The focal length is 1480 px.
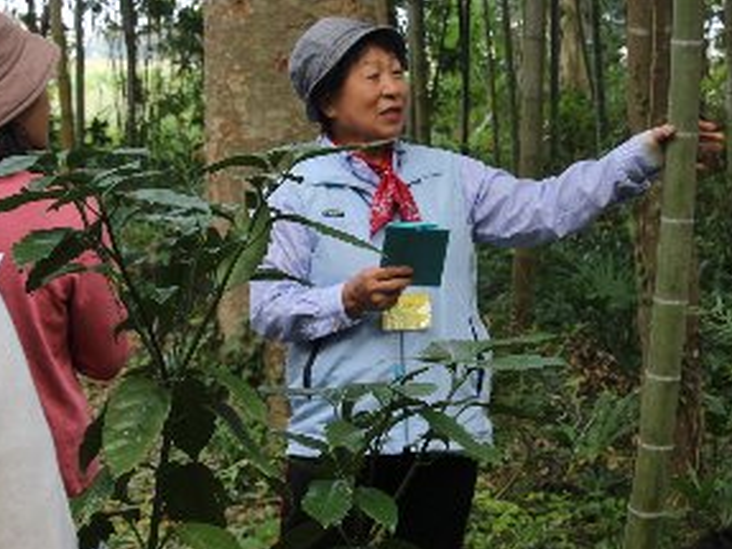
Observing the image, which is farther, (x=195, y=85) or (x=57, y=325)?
(x=195, y=85)

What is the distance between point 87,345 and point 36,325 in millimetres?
111

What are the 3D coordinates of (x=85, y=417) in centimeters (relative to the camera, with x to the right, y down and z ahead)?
(-44, 22, 234)

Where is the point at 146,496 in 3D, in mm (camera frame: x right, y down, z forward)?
(-714, 721, 4849)

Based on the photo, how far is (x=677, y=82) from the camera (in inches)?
88.6

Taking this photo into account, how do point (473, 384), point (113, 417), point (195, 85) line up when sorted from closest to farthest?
point (113, 417) → point (473, 384) → point (195, 85)

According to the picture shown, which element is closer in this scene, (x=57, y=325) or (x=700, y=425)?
(x=57, y=325)

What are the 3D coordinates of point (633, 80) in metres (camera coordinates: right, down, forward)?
(0.83, -0.60, 4.55)

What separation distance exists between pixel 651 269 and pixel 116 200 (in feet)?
9.05

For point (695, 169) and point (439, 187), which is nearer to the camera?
point (695, 169)

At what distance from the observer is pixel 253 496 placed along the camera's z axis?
492 centimetres

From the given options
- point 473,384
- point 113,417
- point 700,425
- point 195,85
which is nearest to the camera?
point 113,417

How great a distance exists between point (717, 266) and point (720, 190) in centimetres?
131

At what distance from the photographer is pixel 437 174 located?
271cm

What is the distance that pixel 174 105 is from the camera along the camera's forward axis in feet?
42.5

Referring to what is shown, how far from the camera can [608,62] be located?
14.5 metres

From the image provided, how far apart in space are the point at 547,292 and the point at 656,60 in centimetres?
284

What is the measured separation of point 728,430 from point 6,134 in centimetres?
228

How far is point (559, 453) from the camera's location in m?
4.95

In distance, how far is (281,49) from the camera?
471 cm

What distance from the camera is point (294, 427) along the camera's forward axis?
281 centimetres

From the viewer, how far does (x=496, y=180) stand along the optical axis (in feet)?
9.05

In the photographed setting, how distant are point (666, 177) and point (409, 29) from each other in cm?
818
